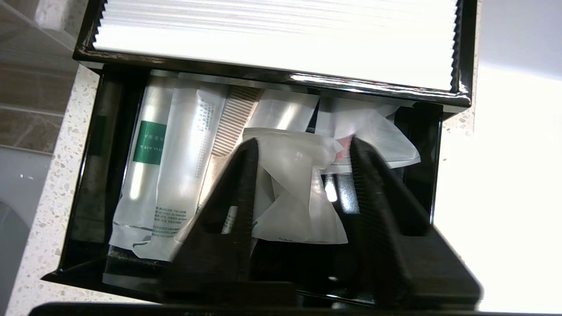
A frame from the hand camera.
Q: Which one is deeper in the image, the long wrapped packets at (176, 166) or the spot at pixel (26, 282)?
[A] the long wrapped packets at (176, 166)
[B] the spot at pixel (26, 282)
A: B
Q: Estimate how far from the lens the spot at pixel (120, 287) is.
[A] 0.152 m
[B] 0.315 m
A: A
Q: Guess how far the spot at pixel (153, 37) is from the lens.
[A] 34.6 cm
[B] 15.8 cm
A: B
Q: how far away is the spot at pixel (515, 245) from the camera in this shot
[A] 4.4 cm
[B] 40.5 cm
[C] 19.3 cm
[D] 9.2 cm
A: C
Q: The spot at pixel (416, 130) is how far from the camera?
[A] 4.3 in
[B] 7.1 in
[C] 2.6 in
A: B
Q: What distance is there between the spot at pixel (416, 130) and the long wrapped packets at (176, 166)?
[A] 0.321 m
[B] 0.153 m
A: B
